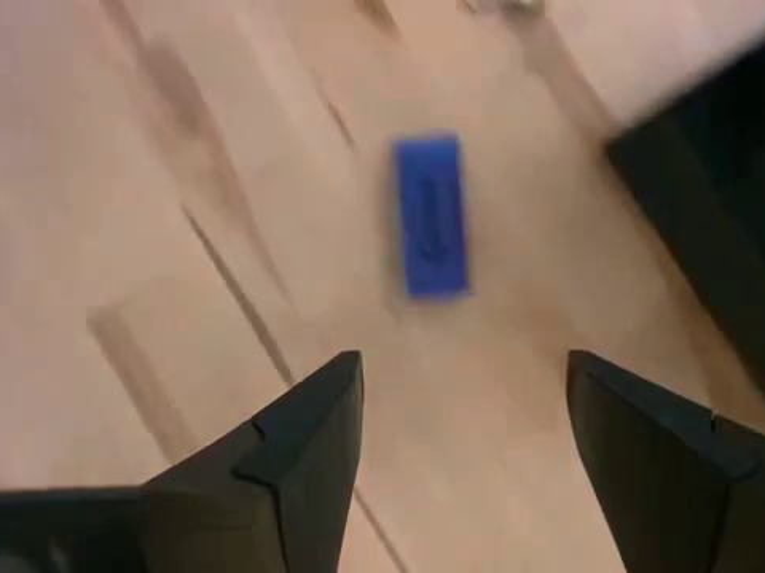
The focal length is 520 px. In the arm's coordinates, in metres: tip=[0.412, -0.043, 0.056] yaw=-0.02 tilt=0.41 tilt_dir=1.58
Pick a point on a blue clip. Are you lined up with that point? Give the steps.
Blue clip: pixel (427, 164)
Spot straight below the gripper: (462, 348)
Error right in the image ~ -0.012 m
Error up in the image ~ 0.063 m
Image right, in the arm's axes = (cos(yaw), sin(yaw)) = (cos(-0.02), sin(-0.02)) = (1.000, -0.020)
Image up, in the arm's axes = (-sin(yaw), cos(yaw)) = (0.020, 1.000)
Move = error right * image right + error up * image up = -0.012 * (1.000, -0.020) + 0.063 * (0.020, 1.000) = (-0.011, 0.063) m
Goal = tip + move = (0.412, -0.043) + (-0.011, 0.063) = (0.401, 0.020) m
Distance to move = sqrt((-0.011)**2 + 0.063**2) = 0.064 m
Lined up (within 0.02 m)? 0.064 >= 0.02, so no
